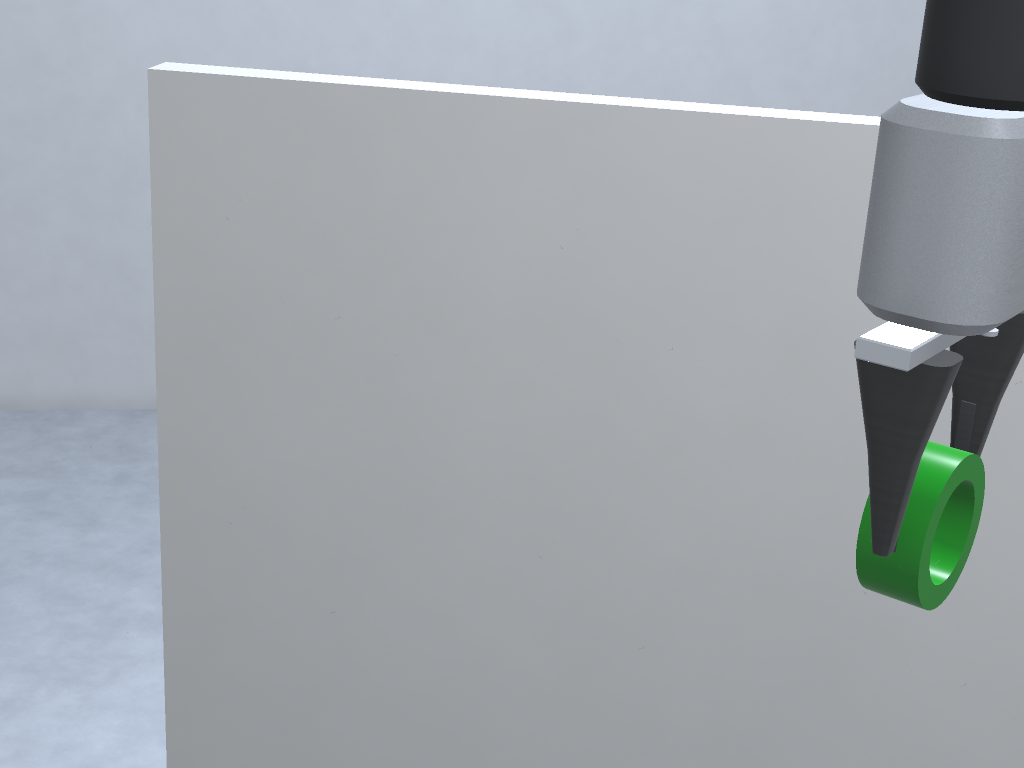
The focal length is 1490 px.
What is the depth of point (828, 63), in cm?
287.8
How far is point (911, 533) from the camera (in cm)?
41.5
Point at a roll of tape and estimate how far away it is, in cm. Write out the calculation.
Position in the image: (919, 529)
Endpoints: (896, 599), (942, 445)
Size in pixels = sqrt((942 - 896)**2 + (599 - 445)**2) = 161 px
True size ~ 4.6 cm
Distance = focal length * true size / size in pixels = 1490 * 4.6 / 161 = 42.6 cm
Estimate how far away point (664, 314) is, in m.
0.573
